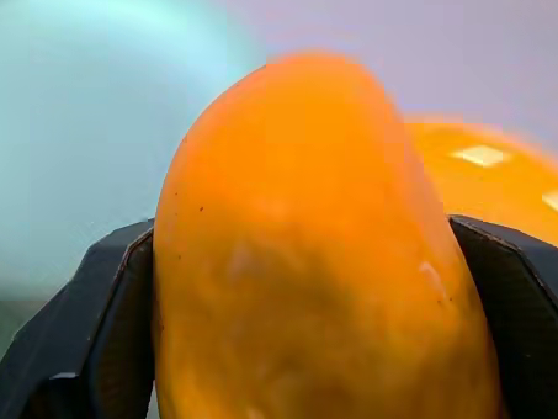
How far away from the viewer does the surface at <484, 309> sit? I'd say 0.080 m.
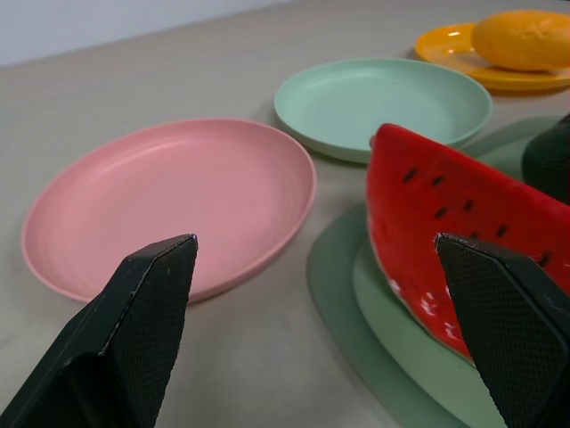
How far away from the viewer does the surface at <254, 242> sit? I'd say 0.218 m.
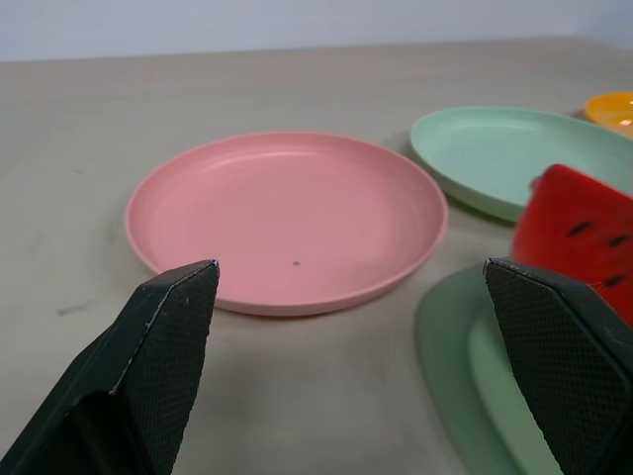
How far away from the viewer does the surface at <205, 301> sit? I'd say 0.093 m.
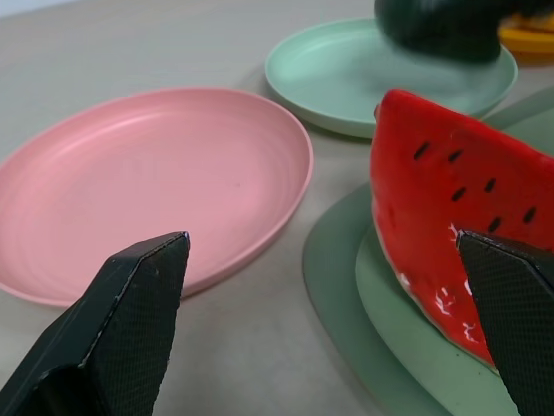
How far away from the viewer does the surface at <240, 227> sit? I'd say 0.215 m.
